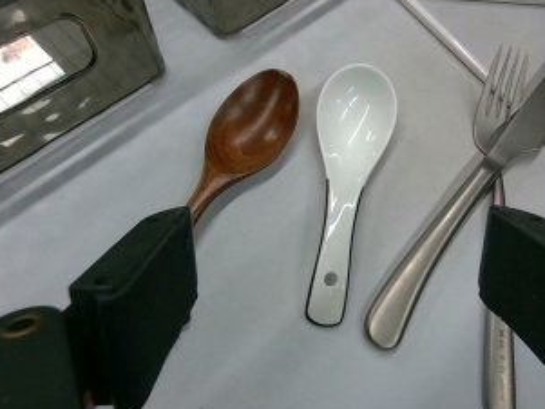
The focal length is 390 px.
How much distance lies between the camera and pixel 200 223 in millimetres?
197

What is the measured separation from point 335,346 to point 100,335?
127 millimetres

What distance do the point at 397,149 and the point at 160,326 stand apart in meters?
0.17

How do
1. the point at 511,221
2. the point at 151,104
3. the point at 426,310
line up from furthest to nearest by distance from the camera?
the point at 151,104 → the point at 426,310 → the point at 511,221

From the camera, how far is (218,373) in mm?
169

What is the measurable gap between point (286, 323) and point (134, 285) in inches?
4.61

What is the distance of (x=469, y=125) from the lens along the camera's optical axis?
218mm

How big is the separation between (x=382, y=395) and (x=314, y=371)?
31mm

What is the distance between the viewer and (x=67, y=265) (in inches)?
7.45

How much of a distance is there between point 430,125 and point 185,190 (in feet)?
0.46

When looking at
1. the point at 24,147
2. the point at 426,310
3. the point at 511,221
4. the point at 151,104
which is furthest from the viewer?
the point at 151,104

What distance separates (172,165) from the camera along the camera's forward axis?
0.21m

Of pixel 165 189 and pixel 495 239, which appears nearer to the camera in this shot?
pixel 495 239

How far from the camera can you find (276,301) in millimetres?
181

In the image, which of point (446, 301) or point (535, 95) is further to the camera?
point (535, 95)

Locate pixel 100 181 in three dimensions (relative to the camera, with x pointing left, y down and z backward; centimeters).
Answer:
(8.6, -1.2, -20.7)

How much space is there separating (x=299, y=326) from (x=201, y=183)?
3.22 inches

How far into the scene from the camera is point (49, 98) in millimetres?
194

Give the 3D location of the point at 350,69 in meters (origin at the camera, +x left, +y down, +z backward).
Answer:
(-0.042, -0.072, -0.206)

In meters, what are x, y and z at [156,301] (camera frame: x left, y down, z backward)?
(0.022, 0.019, -0.079)

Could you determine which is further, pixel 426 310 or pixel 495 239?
pixel 426 310

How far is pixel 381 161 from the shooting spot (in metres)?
0.21

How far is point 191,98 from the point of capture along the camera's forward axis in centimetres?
22.8
